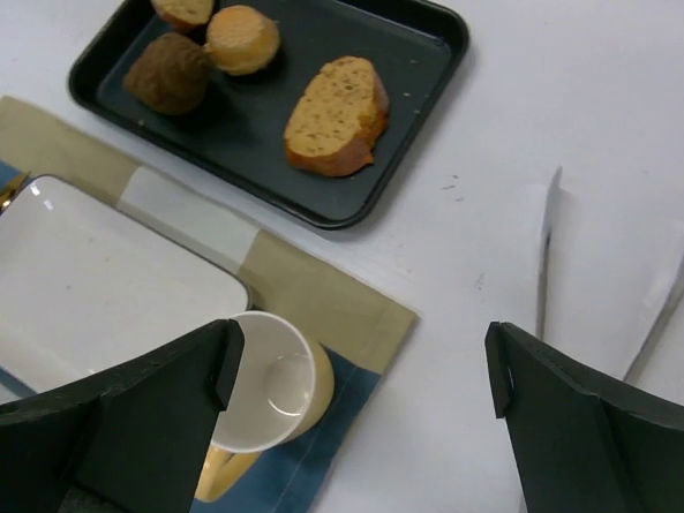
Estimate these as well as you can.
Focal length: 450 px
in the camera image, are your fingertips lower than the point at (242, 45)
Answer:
Yes.
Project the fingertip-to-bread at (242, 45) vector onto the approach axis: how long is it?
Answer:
In the pointing direction, the distance still to close between the jaws and the bread at (242, 45) is 34 centimeters.
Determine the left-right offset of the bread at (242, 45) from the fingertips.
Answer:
The lateral offset of the bread at (242, 45) from the gripper fingertips is 12 centimeters to the left.
